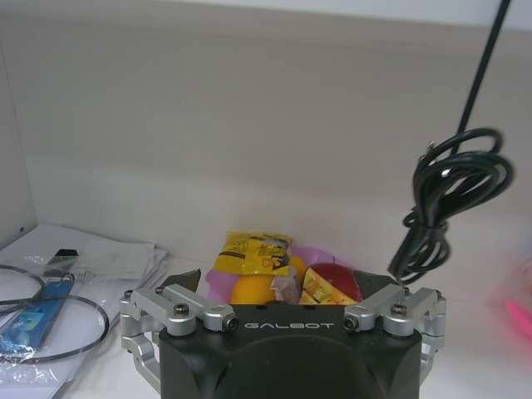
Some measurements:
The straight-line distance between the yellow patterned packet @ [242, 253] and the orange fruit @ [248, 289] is 2.3 inches.
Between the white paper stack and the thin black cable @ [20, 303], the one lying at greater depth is the white paper stack.
